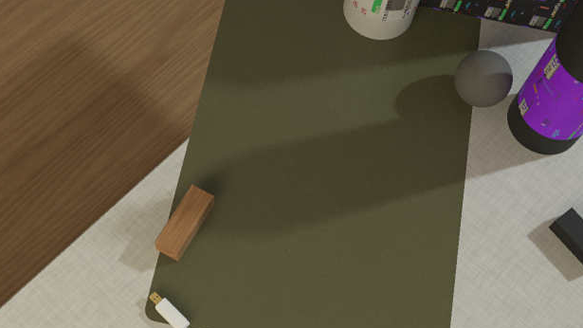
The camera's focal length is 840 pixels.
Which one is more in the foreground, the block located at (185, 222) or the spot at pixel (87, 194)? block located at (185, 222)
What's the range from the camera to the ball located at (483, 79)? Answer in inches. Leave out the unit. 37.4
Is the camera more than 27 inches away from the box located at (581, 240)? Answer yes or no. yes
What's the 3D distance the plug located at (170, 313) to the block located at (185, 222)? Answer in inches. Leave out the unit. 3.8
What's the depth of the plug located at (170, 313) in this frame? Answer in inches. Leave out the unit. 33.7
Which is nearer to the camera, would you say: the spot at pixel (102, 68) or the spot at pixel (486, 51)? spot at pixel (486, 51)
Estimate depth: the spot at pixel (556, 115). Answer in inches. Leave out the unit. 35.7
